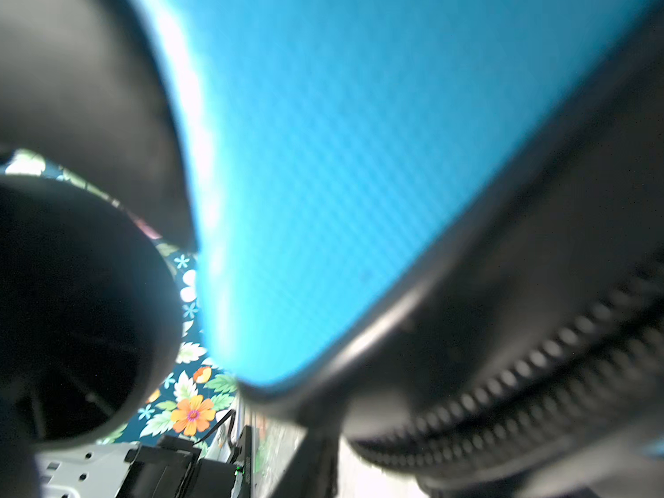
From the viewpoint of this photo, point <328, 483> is 3in away.
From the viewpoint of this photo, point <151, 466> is 17in away.
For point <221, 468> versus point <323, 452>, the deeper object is point <221, 468>.
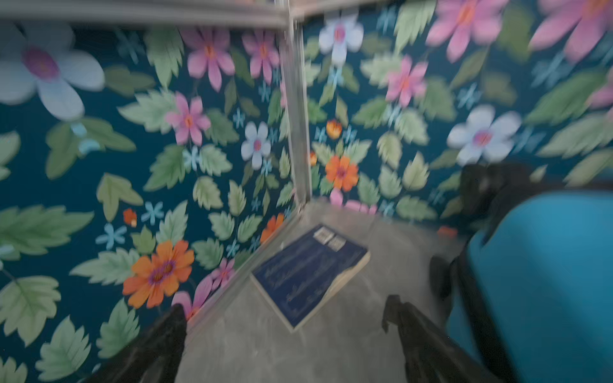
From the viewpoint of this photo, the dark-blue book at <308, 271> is 16in away.
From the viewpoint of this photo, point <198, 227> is 14in away.
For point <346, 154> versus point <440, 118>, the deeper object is point <346, 154>.
